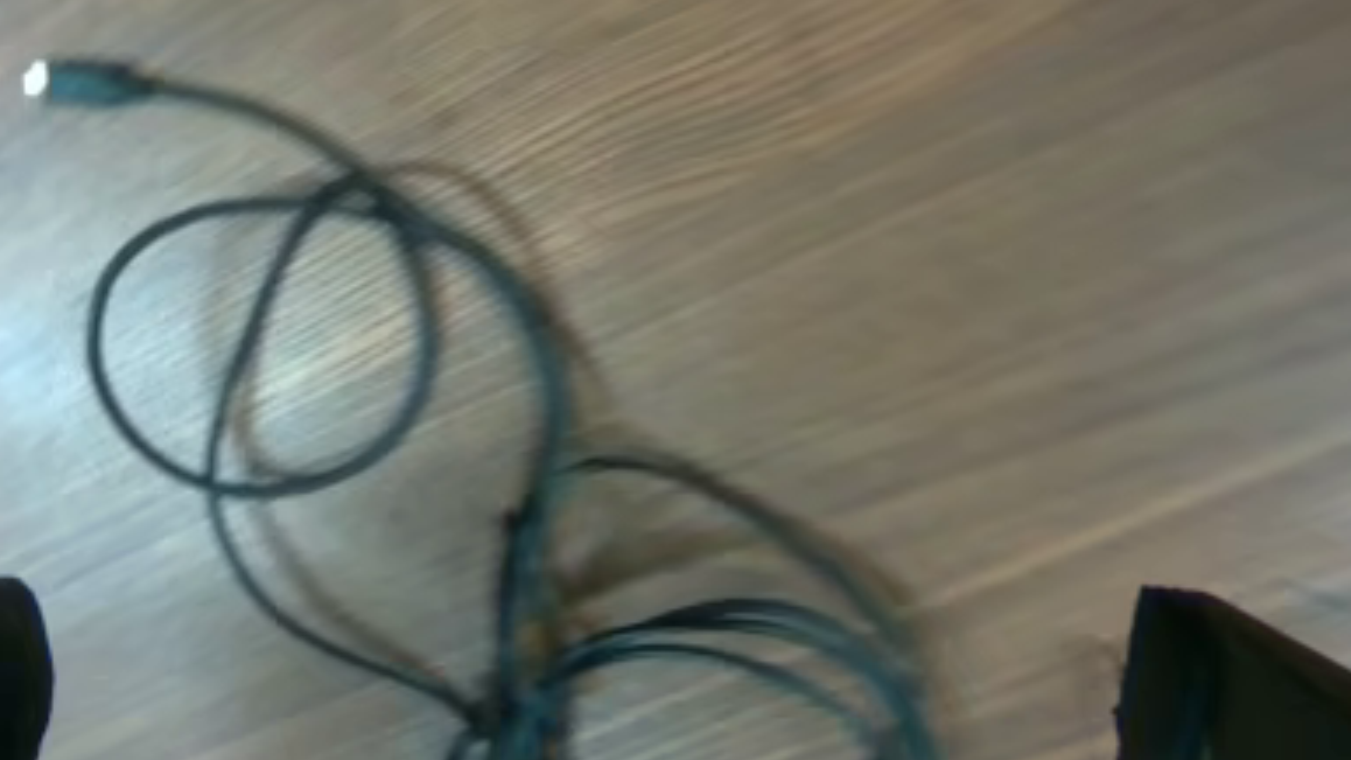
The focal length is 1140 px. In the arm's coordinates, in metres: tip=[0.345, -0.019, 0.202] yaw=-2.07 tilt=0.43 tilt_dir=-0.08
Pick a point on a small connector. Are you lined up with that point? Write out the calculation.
Small connector: at (103, 85)
Where the gripper would land: (747, 327)
Offset right in the image ≈ -0.189 m
Offset up in the image ≈ 0.065 m
Image right, in the arm's axes = (cos(yaw), sin(yaw)) = (cos(-2.07), sin(-2.07)) = (-0.479, -0.878)
Image up, in the arm's axes = (-sin(yaw), cos(yaw)) = (0.878, -0.479)
Move = offset right · image right + offset up · image up = -0.189 · (-0.479, -0.878) + 0.065 · (0.878, -0.479) = (0.148, 0.135) m
New position = tip + move = (0.345, -0.019) + (0.148, 0.135) = (0.493, 0.116) m
Distance to move = √(0.148² + 0.135²) = 0.200 m
Lined up (within 0.02 m)? 0.200 ≥ 0.02, so no
